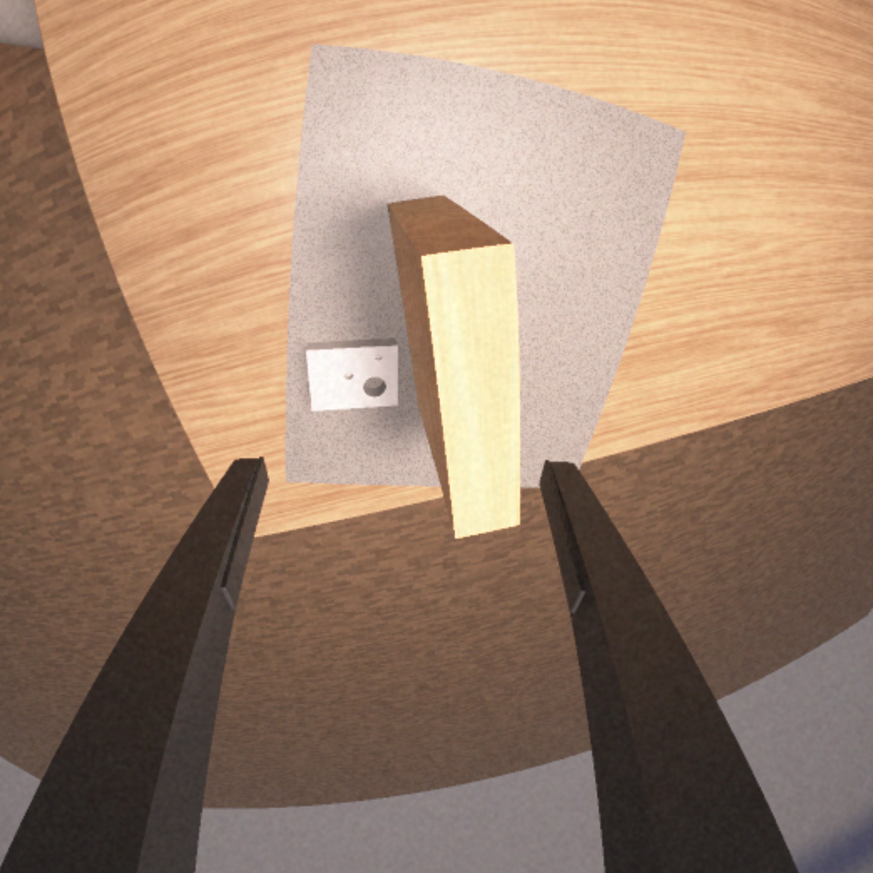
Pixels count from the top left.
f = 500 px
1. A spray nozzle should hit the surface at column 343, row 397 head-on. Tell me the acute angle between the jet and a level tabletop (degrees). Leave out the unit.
90
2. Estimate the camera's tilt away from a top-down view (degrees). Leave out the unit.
37
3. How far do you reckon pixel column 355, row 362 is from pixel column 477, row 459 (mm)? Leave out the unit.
178
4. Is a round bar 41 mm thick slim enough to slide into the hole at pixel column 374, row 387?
No.
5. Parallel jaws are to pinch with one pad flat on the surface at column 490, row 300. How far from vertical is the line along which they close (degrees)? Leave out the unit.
0
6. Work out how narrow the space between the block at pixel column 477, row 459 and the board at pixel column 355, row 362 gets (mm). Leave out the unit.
11
